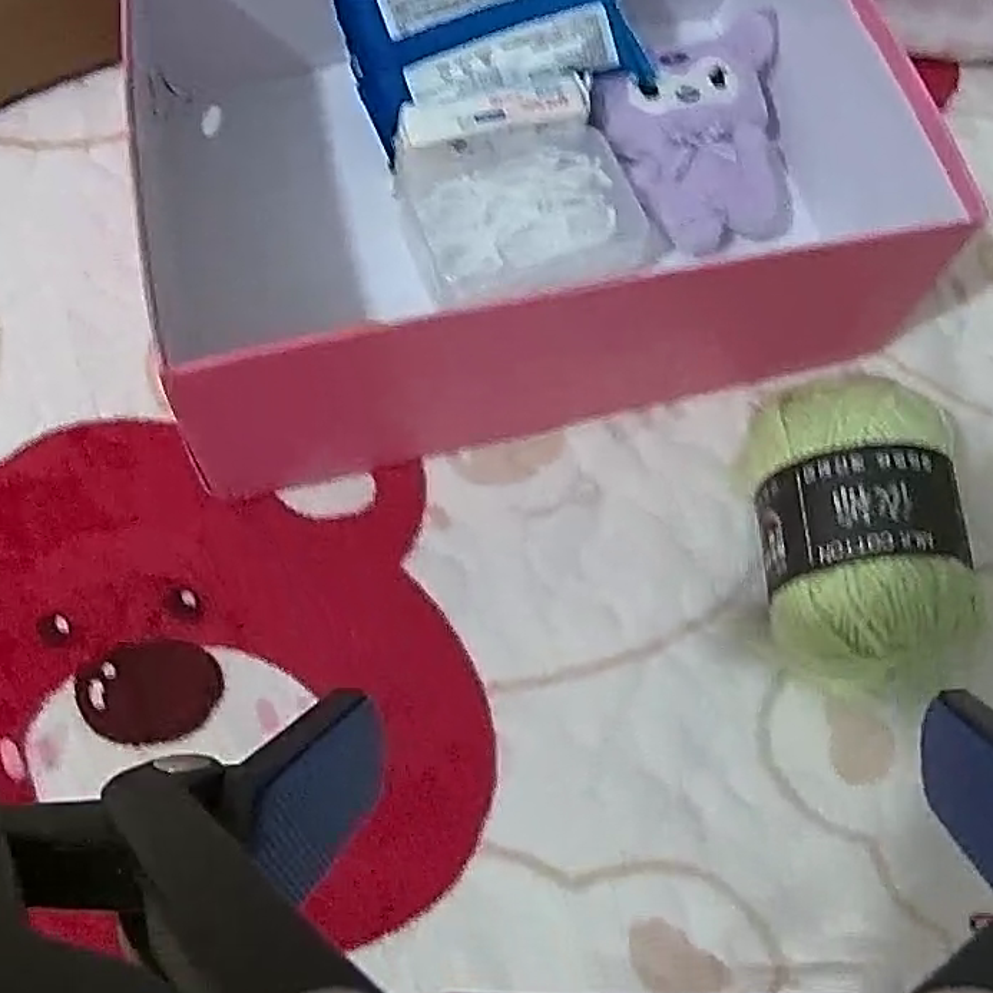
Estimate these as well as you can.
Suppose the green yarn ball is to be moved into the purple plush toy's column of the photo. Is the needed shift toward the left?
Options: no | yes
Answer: yes
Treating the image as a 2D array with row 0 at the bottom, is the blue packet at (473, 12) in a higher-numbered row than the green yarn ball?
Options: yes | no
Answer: yes
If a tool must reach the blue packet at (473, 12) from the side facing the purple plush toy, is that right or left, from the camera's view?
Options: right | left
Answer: right
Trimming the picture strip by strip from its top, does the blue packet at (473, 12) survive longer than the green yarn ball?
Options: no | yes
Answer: no
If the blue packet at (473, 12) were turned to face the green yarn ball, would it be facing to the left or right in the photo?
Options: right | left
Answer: right
